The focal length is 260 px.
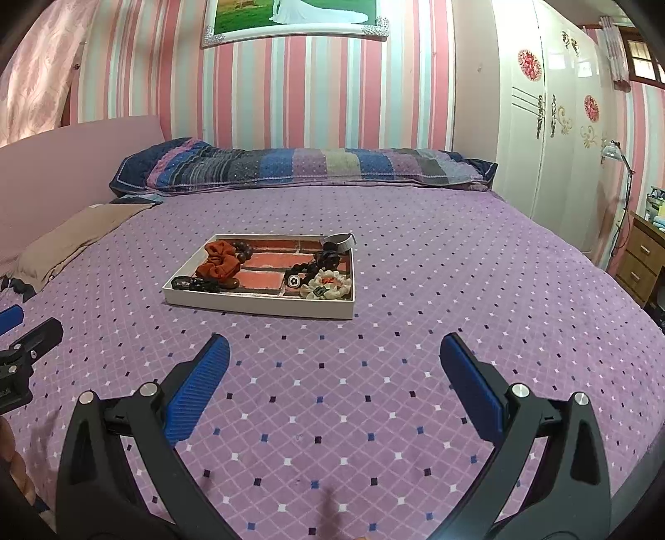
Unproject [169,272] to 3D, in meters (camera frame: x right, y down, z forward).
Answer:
(-0.356, 0.017, 0.483)

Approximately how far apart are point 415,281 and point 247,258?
1.151 ft

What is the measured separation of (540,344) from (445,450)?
0.251 m

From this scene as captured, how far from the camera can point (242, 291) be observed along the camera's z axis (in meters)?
0.436

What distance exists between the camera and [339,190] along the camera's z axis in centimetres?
108.6

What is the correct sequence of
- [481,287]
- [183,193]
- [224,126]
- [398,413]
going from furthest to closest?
[224,126] > [183,193] > [481,287] > [398,413]

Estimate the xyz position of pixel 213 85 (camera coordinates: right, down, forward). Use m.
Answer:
(-0.857, -1.303, 1.386)

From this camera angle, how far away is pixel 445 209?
889mm

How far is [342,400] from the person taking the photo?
0.832 feet

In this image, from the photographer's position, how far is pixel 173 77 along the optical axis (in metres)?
1.294

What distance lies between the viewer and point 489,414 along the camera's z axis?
2.37 inches

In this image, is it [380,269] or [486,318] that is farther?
[380,269]

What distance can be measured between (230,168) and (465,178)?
1.243m

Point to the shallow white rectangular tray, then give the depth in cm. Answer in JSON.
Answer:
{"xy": [258, 307], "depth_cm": 37.5}

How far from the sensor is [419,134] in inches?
64.43

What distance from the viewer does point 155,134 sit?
4.613 feet

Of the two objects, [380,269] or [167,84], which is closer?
[380,269]

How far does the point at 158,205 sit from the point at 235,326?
976 millimetres
